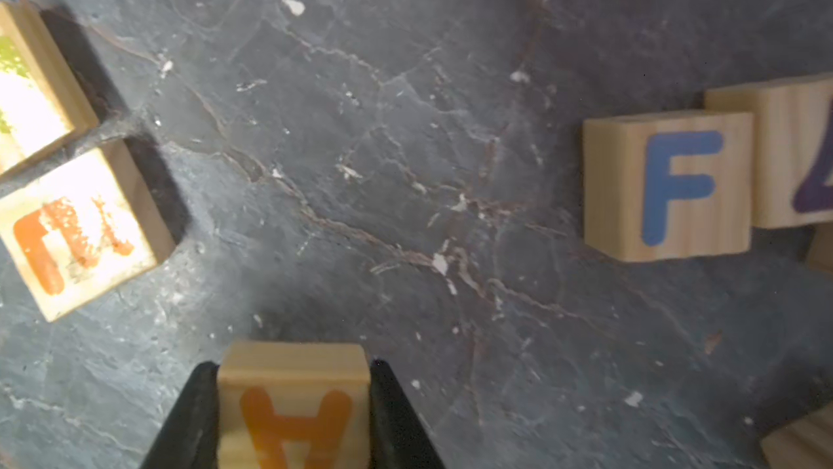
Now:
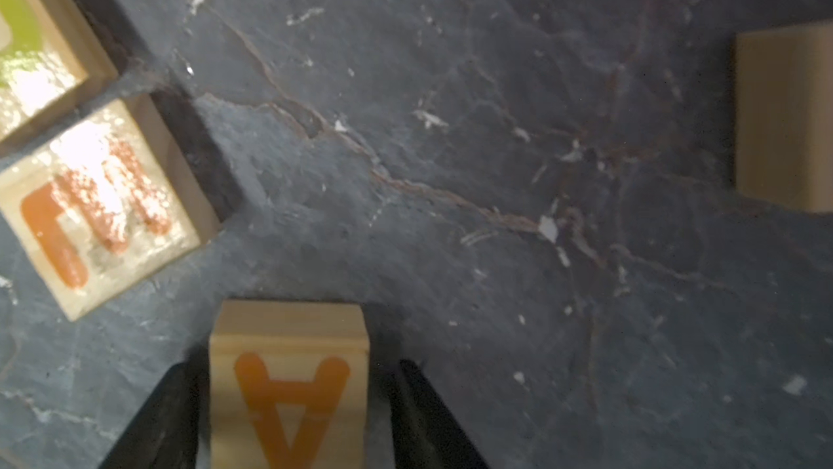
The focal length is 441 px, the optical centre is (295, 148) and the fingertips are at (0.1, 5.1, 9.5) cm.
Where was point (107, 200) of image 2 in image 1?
[84, 226]
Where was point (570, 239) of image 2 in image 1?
[457, 273]
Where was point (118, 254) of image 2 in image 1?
[90, 269]
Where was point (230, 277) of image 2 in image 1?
[183, 291]
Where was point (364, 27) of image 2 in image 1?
[298, 97]
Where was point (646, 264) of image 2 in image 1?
[516, 296]
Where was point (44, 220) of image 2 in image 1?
[32, 239]
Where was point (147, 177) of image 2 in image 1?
[117, 209]
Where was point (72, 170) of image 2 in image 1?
[57, 201]
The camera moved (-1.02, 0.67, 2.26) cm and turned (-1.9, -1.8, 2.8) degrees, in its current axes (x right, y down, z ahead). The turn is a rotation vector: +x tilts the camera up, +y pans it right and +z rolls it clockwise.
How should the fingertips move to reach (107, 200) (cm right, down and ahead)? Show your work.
Same point in image 1: (84, 226)
Lens distortion: small, but non-square pixels can throw off triangulation
Estimated depth ≈ 7.9 cm
Right of the camera = (x − centre x) × depth / focal length = (107 − 295) × 7.9 / 441 = -3.4 cm
Down from the camera = (y − centre y) × depth / focal length = (200 − 148) × 7.9 / 441 = 0.9 cm
From the fingertips = (right, down, depth) − fingertips = (-3.4, 0.9, 7.9) − (0.1, 5.1, 9.5) = (-3.5, -4.2, -1.6) cm
If I closed now, would that point be between the fingertips? no
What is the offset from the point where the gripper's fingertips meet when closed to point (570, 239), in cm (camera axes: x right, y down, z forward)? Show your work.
Same point in image 1: (457, 273)
Lens distortion: small
With the camera's turn undone = (457, 273) rotated by (1.9, 1.8, -2.8) degrees = (477, 250)
Parallax in x = 477 − 570 = -93 px
Pixels from centre = 477 − 295 = 182 px
Depth = (focal length × move right − pixels from centre × move ahead) / parallax = (441 × (-1.02) − 182 × 2.26) / (-93) = (-449.82 − 411.32) / (-93) = -861.14 / (-93) = 9.3 cm
Right of the camera = (x − centre x) × depth / focal length = (570 − 295) × 9.3 / 441 = 5.8 cm
Down from the camera = (y − centre y) × depth / focal length = (239 − 148) × 9.3 / 441 = 1.9 cm
From the fingertips = (right, down, depth) − fingertips = (5.8, 1.9, 9.3) − (0.1, 5.1, 9.5) = (5.7, -3.2, -0.2) cm
If I closed now, would that point be between the fingertips? no
